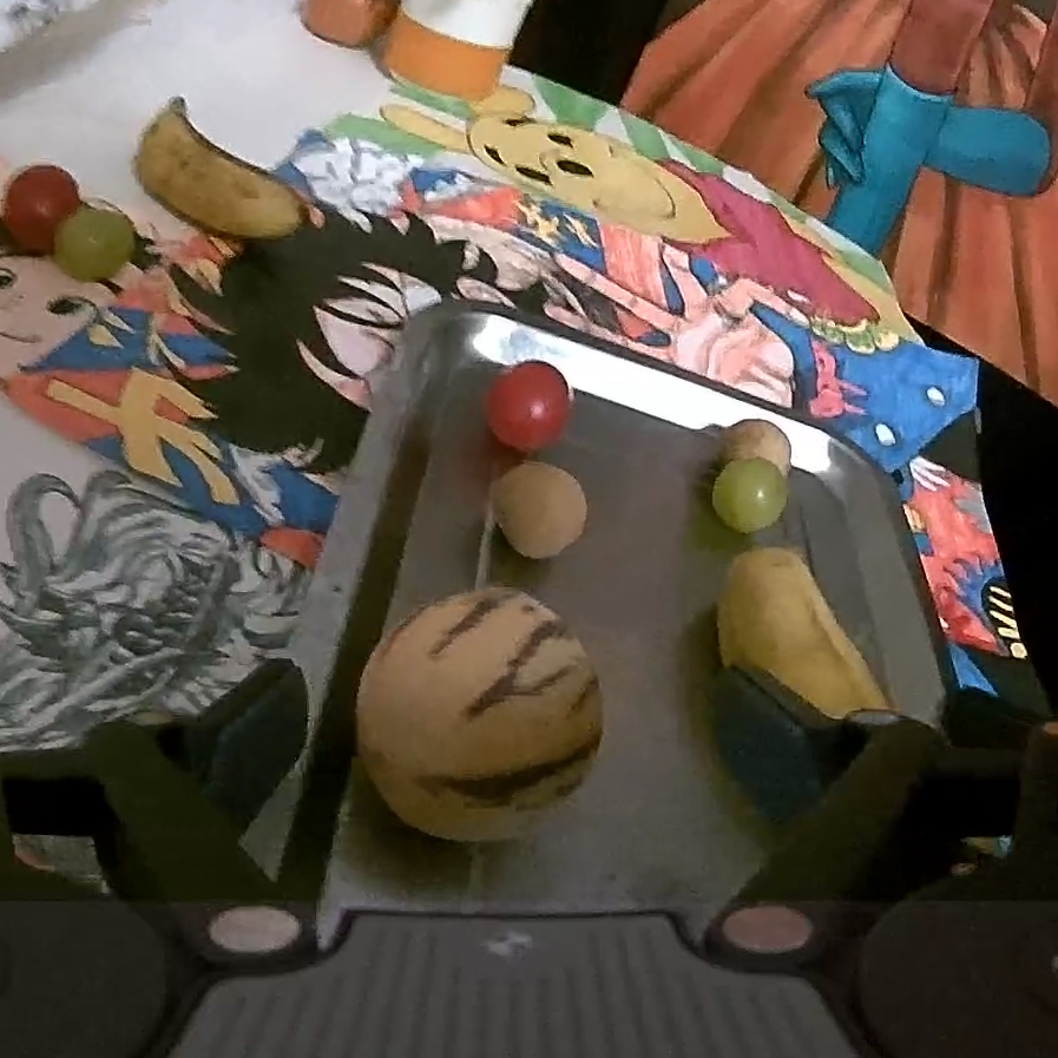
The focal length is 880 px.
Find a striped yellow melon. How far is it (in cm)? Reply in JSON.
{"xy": [479, 703], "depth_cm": 15.4}
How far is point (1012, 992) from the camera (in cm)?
4.5
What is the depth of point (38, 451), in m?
0.205
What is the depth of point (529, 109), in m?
0.571
